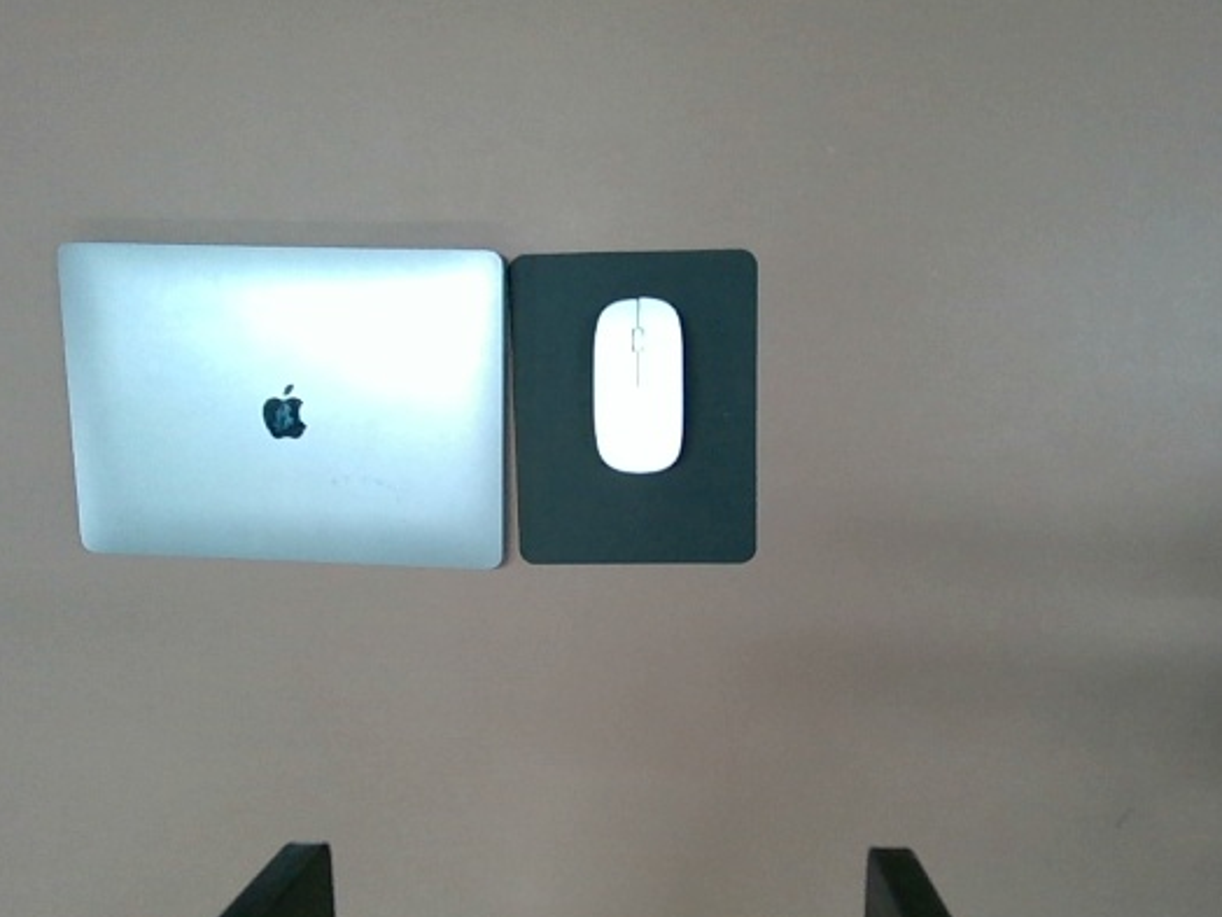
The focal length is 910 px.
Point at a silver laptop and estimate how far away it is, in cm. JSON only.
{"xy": [278, 402], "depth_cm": 61.5}
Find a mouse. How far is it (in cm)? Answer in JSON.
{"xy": [640, 337], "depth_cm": 59.7}
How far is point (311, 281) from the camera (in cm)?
59.9
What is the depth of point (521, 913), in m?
0.68
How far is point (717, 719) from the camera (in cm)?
64.9
